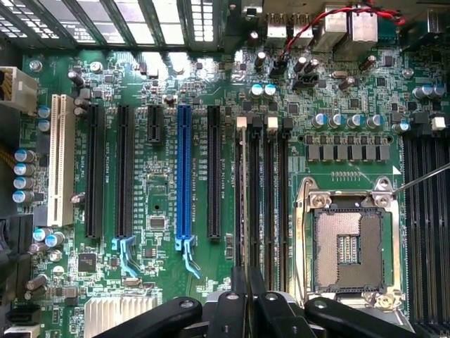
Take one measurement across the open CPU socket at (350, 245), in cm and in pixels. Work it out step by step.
Real size: about 7.8 cm
Endpoints: (294, 245), (399, 245)
Size in pixels = 399 - 294 = 105 px
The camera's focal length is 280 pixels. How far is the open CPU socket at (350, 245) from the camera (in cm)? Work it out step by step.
Distance from the camera = focal length * real size / size in pixels = 280 * 7.8 / 105 = 20.8 cm
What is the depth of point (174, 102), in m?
0.199
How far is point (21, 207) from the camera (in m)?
0.188
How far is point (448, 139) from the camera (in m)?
0.201
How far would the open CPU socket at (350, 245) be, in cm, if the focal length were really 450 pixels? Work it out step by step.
Distance from the camera = focal length * real size / size in pixels = 450 * 7.8 / 105 = 33.4 cm
